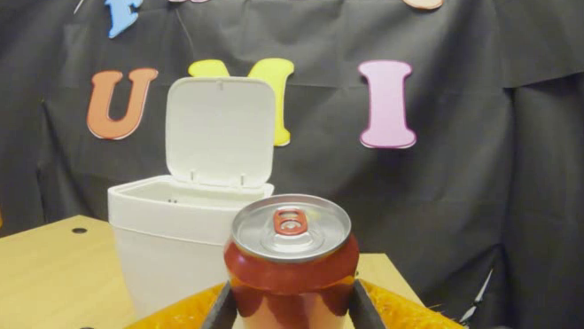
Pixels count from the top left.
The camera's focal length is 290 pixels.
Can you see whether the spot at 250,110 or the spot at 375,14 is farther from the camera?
I think the spot at 375,14.

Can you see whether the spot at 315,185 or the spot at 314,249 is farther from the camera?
I think the spot at 315,185.

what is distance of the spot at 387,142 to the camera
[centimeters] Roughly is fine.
78cm or so.

